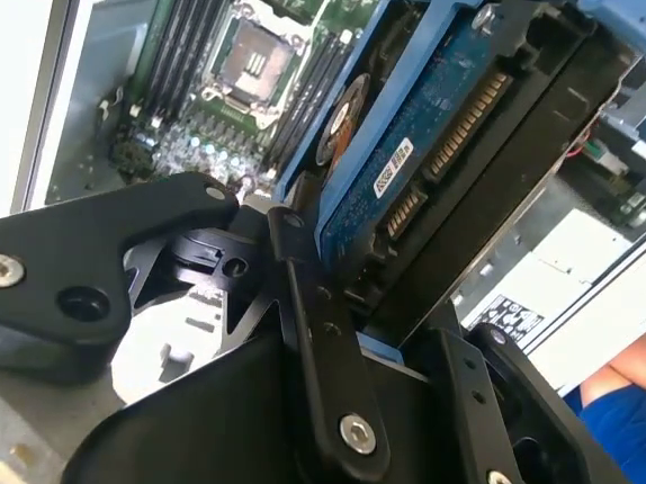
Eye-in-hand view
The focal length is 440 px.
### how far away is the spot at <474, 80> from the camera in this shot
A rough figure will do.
~0.09 meters

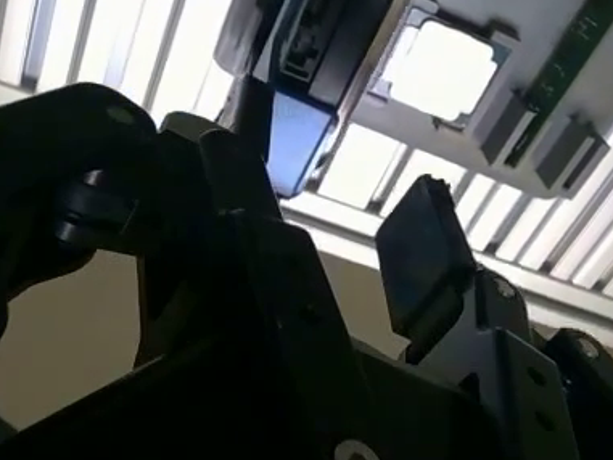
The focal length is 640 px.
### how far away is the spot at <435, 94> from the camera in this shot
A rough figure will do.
~0.31 meters

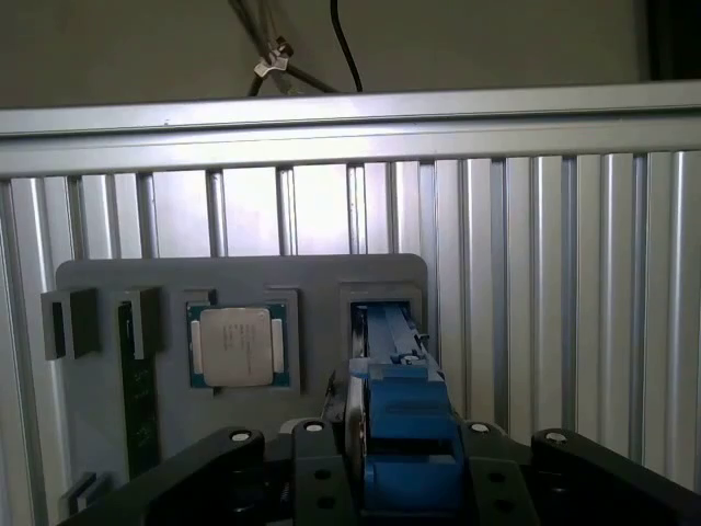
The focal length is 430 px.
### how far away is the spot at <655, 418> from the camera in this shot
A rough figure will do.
~0.25 meters

